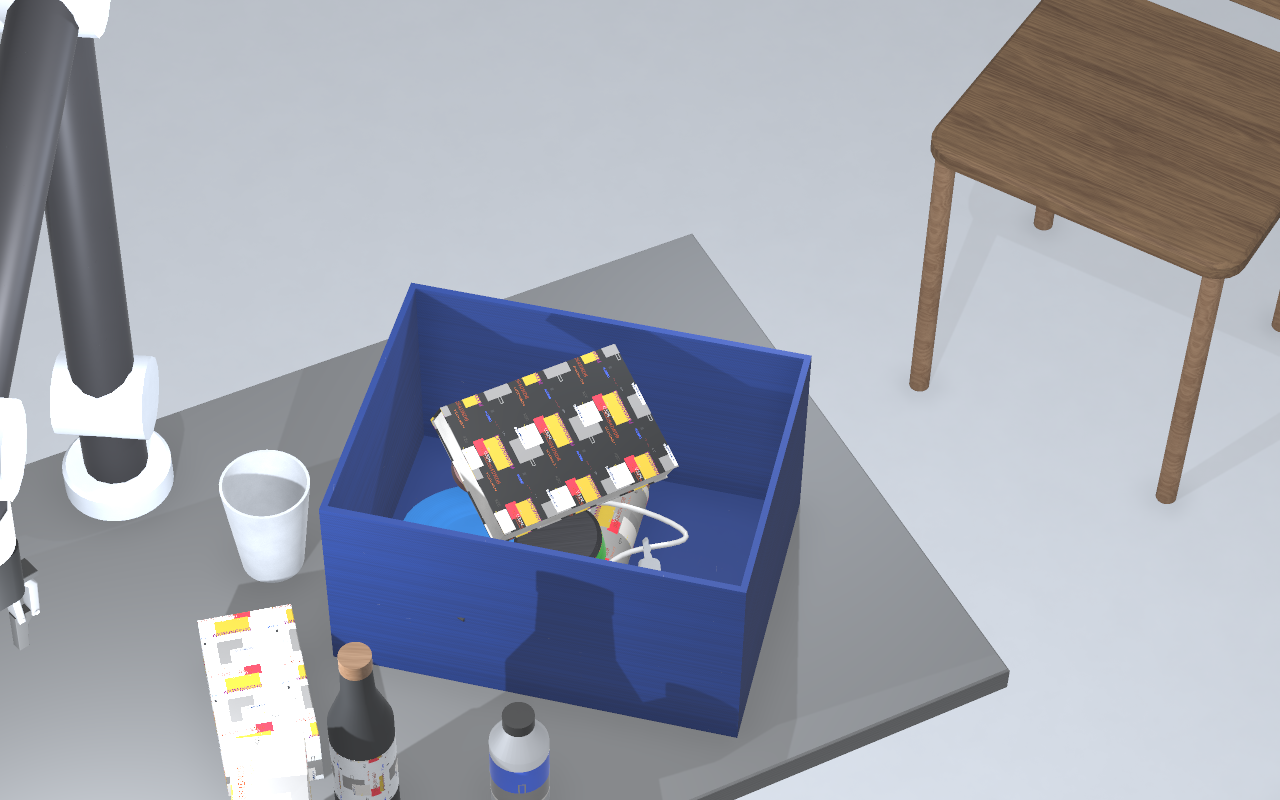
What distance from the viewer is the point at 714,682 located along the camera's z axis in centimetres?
285.2

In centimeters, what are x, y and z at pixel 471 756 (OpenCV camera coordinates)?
(-15.9, 33.6, 288.8)

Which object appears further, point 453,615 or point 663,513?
point 663,513

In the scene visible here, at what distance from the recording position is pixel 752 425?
119.07 inches

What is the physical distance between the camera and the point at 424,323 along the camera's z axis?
3029 millimetres

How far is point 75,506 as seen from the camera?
3081 millimetres

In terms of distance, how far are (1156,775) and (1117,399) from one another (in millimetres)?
636

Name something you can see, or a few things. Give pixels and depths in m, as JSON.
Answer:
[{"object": "book", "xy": [554, 443], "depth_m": 2.871}, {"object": "cup", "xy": [267, 512], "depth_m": 3.041}]

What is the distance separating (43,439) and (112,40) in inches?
32.45

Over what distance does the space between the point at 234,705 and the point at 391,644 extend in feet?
0.561

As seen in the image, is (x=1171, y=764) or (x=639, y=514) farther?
(x=1171, y=764)

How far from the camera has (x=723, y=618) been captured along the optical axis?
2779mm

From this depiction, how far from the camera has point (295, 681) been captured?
9.386 feet

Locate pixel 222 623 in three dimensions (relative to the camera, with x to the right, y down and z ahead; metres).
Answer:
(-0.396, 0.212, 2.906)

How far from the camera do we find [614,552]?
2983 mm

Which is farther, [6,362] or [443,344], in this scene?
[443,344]

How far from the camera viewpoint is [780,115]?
464.7 cm

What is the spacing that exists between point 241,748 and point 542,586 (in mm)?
318
